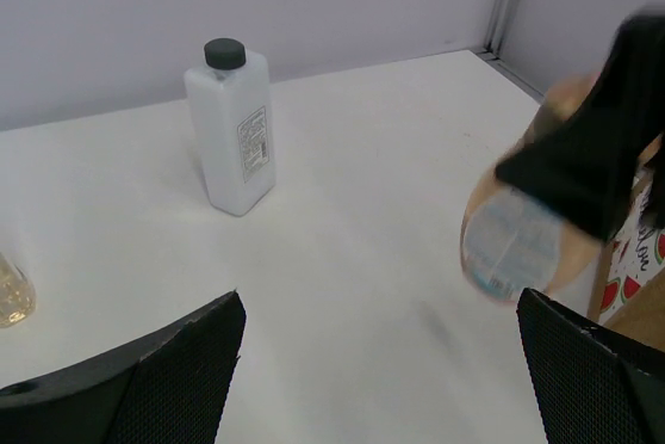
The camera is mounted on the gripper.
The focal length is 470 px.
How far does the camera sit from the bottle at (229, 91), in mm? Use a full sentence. In this image, the depth of the bottle at (229, 91) is roughly 415 millimeters.
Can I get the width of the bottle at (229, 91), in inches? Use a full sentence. The estimated width of the bottle at (229, 91) is 3.1 inches.
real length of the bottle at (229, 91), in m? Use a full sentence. Tip to tip, the bottle at (229, 91) measures about 0.182 meters.
